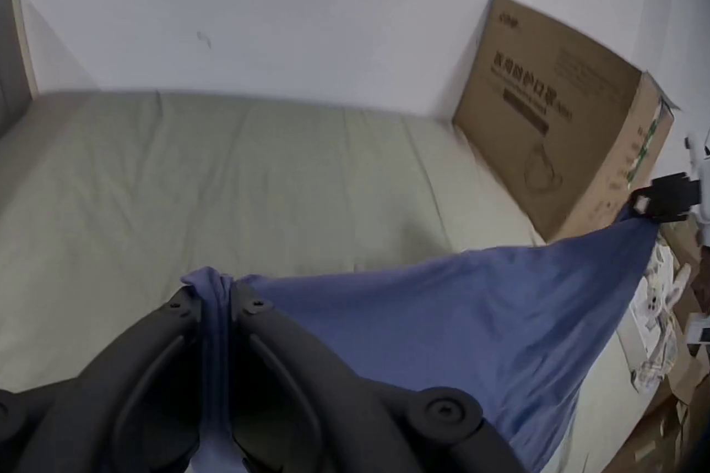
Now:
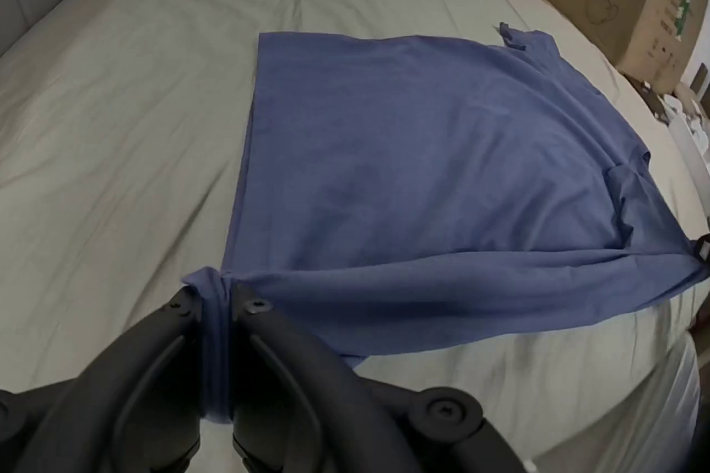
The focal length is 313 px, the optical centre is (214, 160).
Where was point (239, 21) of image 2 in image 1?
[118, 276]
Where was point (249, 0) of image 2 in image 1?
[136, 235]
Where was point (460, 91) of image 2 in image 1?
hidden
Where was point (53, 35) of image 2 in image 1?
out of view
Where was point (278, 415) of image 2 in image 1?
on the gripper
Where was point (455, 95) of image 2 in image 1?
hidden
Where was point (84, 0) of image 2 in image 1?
out of view
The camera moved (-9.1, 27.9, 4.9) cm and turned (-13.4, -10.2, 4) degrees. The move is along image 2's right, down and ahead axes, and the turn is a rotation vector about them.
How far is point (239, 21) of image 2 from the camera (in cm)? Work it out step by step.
Match in image 1: (118, 276)
Lens distortion: too large to triangulate
Depth ≈ 43.6 cm
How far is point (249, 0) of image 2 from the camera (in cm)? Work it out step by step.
Match in image 1: (136, 235)
Lens distortion: too large to triangulate
Depth ≈ 48.4 cm
